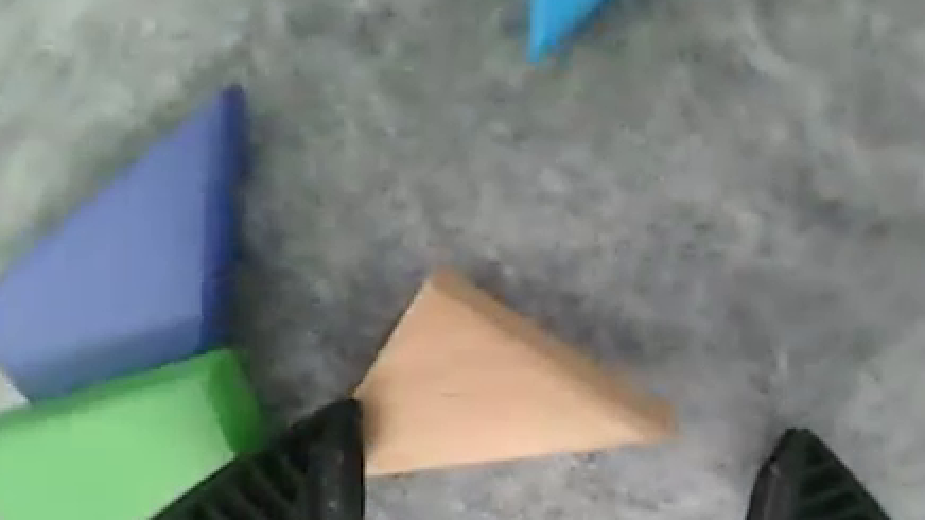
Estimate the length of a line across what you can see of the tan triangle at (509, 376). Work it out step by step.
True span ≈ 1.9 cm
Endpoints: (501, 301), (519, 460)
Span in pixels = √((519 - 501)² + (460 - 301)²) = 160 px
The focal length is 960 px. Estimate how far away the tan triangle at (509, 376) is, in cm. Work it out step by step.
Distance from the camera = focal length · true span / span in pixels = 960 · 1.9 / 160 = 11.4 cm
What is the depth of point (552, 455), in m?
0.124
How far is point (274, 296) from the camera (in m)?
0.124
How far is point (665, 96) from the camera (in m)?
0.107
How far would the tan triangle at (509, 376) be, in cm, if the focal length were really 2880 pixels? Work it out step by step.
Distance from the camera = focal length · true span / span in pixels = 2880 · 1.9 / 160 = 34.2 cm
